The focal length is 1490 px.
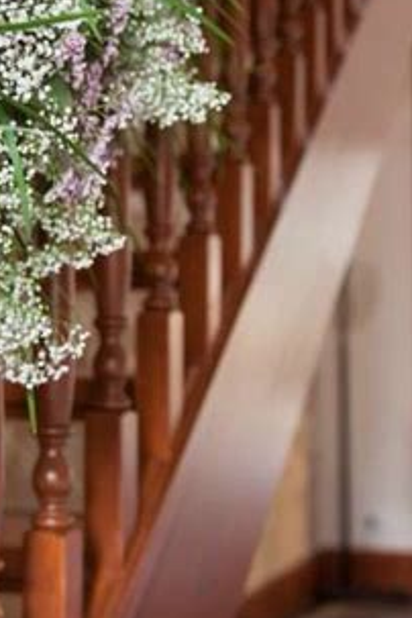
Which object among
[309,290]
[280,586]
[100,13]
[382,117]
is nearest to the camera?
[100,13]

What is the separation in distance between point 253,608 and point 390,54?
3278 mm

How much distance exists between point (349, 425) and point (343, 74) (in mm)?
4226

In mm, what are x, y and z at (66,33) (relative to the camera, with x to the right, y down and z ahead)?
(-108, -213, 1139)

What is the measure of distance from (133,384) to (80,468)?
1.92 ft

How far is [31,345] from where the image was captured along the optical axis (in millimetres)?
1332

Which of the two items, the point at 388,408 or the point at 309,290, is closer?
the point at 309,290

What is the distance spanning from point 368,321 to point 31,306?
5.63 m

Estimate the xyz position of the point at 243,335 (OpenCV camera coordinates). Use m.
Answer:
(0.05, 0.04, 2.09)

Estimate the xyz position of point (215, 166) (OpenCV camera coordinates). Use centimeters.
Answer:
(1, -19, 199)

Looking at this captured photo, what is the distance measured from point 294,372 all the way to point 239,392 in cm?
31

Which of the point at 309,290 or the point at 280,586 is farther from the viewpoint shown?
the point at 280,586

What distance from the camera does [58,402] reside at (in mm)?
1478

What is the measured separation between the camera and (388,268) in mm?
6698

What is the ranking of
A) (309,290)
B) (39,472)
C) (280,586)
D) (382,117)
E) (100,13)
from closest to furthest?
(100,13)
(39,472)
(309,290)
(382,117)
(280,586)

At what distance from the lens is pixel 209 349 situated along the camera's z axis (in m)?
1.98

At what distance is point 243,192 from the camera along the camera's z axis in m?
2.09

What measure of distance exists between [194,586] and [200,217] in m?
0.47

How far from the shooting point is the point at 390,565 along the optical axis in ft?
22.3

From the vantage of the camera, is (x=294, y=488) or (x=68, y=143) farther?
(x=294, y=488)

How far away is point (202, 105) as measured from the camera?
1.33m

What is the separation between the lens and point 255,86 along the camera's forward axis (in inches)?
88.9

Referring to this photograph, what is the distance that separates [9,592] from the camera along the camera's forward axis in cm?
193
